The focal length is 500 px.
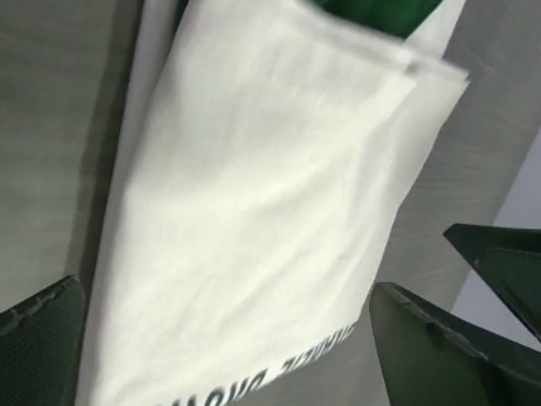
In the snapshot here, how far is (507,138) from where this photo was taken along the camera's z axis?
0.588 meters

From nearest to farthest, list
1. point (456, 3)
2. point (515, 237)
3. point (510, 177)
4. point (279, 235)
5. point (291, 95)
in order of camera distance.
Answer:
point (291, 95) → point (279, 235) → point (456, 3) → point (515, 237) → point (510, 177)

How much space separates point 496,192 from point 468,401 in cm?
63.0

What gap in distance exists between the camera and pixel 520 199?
2.440 ft

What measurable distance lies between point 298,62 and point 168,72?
0.056 meters

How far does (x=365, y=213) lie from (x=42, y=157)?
19.5cm

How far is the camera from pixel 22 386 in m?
0.097

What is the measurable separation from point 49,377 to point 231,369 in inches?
5.99

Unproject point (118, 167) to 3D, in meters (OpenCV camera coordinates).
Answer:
(-0.055, -0.013, 0.176)

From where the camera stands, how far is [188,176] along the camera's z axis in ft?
0.608

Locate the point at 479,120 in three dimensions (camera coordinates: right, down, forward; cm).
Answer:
(19.7, -7.7, 48.2)

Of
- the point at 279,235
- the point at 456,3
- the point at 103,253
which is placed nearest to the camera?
the point at 103,253

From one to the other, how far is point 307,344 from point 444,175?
24.2cm

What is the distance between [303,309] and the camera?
29.0 centimetres

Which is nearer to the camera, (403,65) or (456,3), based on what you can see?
(403,65)

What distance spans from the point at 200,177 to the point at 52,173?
5.3cm

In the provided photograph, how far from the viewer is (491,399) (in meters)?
0.079

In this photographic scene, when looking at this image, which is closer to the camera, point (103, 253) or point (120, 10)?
point (120, 10)

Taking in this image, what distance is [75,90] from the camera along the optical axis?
158 mm

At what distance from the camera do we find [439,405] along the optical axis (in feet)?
0.321

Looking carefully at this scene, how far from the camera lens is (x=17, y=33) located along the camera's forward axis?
0.138 m

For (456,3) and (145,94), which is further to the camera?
(456,3)

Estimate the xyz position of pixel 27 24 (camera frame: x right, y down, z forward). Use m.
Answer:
(-0.069, -0.051, 0.139)
